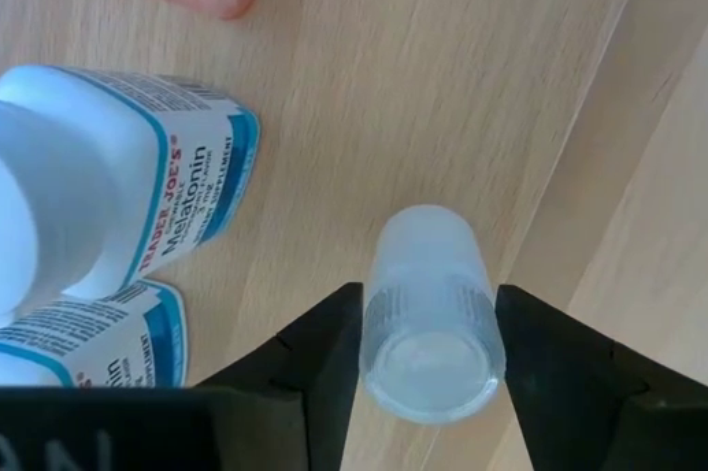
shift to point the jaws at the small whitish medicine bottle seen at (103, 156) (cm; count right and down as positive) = [-7, -4]
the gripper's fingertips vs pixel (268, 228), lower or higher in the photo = lower
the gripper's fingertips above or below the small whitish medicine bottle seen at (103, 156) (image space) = below
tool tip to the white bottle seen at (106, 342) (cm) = 11
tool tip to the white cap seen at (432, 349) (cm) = 2
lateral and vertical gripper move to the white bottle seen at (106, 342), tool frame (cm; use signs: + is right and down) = [-10, 3]
